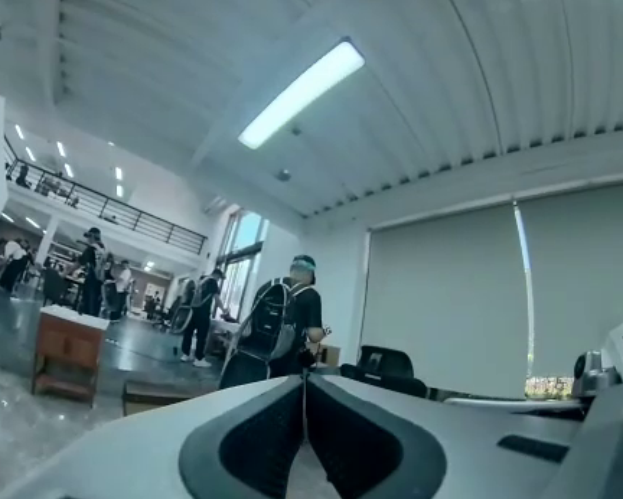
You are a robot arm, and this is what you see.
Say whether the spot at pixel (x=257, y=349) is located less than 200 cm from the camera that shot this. Yes.
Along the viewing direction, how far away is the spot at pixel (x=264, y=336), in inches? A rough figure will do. I'd estimate 49 in.
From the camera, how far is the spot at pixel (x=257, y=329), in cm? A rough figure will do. Approximately 128 cm.
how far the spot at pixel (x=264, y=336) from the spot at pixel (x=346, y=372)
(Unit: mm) They're about 559 mm apart.
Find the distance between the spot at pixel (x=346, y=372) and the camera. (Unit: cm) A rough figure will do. That's 122 cm.
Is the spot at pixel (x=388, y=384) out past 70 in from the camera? No.
